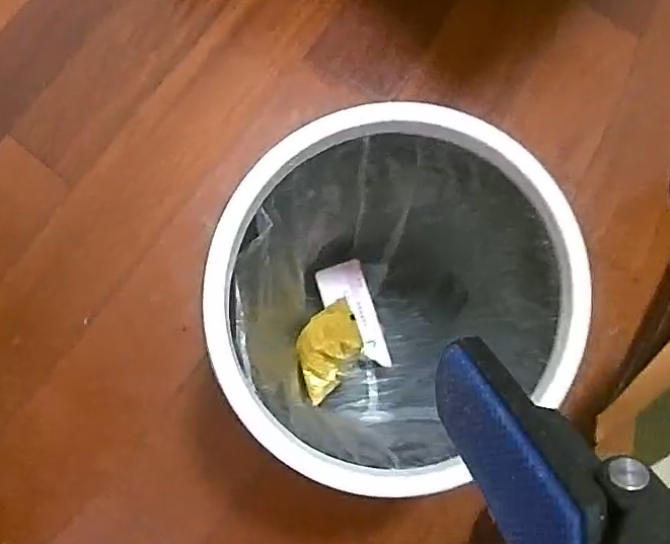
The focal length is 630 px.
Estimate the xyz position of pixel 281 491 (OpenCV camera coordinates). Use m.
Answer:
(-0.045, 0.226, 0.610)

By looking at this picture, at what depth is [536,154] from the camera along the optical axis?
2.277 ft

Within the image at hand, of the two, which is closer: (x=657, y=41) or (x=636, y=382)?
(x=636, y=382)

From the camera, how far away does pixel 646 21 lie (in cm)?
74.3

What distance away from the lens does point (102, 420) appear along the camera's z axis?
61.1 cm

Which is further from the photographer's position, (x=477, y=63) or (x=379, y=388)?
(x=477, y=63)

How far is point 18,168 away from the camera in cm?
65.6

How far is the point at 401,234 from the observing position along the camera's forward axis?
1.825 feet

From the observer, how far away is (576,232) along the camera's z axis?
0.39 meters

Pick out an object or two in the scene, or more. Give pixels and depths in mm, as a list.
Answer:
- crumpled yellow wrapper [329,354]: 568 mm
- white paper slip [350,288]: 605 mm

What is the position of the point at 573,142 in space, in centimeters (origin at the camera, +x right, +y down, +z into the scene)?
(29.2, -14.1, 70.0)

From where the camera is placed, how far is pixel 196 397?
2.042 ft

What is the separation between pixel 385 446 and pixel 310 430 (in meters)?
0.06

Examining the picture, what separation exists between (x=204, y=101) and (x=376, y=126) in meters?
0.35

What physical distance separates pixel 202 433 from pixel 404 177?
1.102 feet

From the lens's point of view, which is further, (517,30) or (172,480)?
(517,30)

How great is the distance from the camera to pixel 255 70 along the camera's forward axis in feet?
2.29

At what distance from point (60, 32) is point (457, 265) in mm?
567
